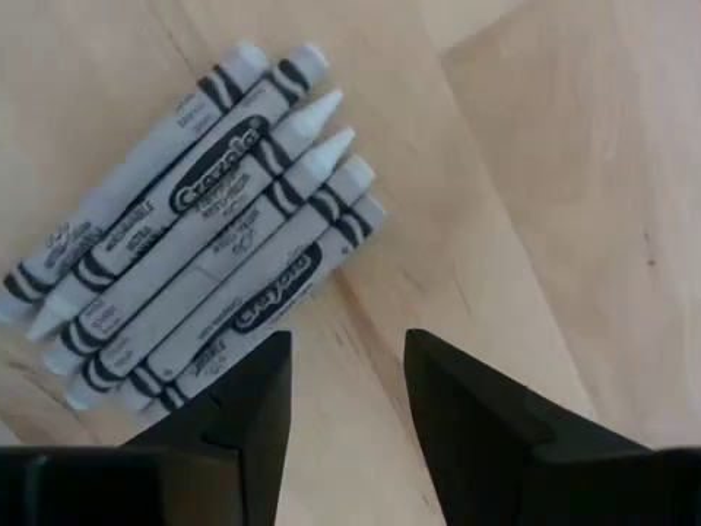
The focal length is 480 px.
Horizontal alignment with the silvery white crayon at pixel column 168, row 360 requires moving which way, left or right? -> left
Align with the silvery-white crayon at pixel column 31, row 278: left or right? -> left
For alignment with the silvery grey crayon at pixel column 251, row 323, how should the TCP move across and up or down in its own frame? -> 2.5 cm left, 0.3 cm up
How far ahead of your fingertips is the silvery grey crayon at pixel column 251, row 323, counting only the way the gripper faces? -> 0.6 cm
